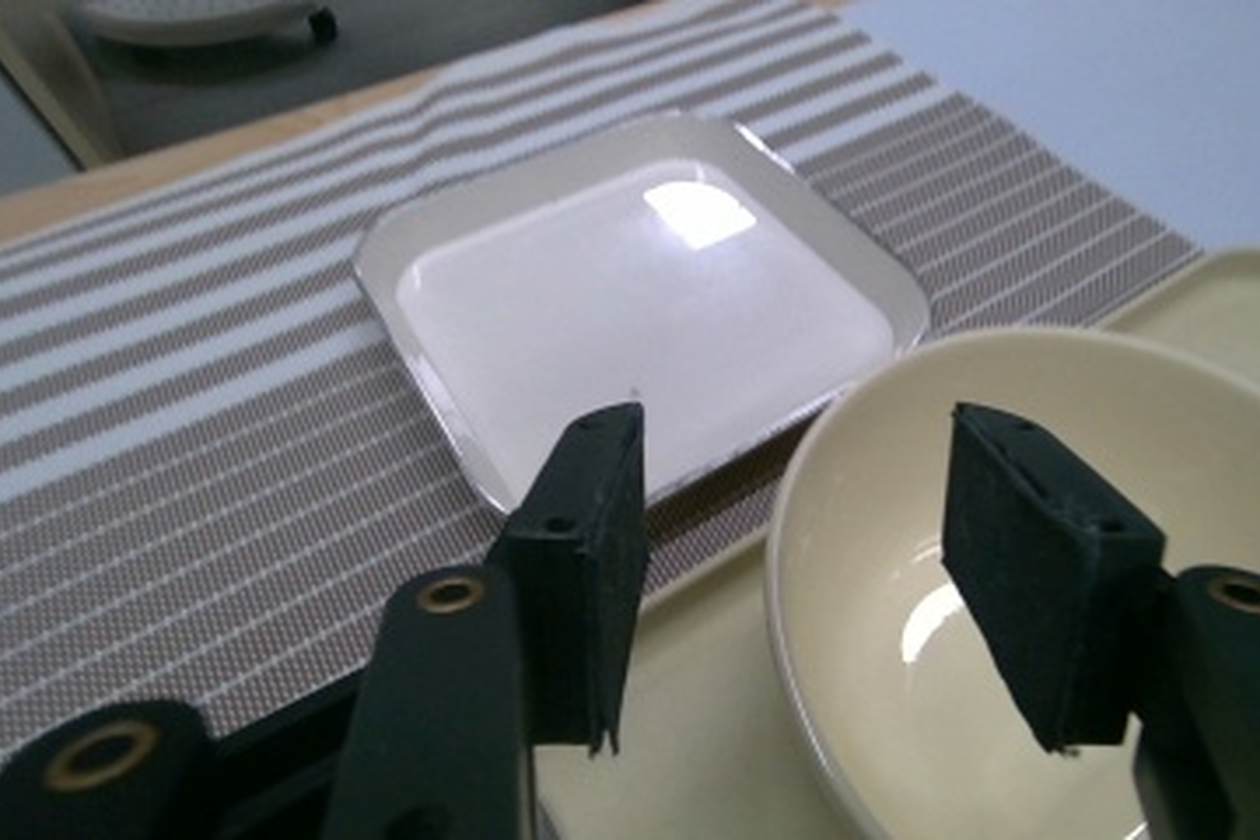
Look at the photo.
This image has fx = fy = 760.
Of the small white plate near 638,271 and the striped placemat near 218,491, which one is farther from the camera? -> The small white plate
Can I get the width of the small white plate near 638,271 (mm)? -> About 151 mm
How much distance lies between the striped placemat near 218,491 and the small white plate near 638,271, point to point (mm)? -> About 146 mm
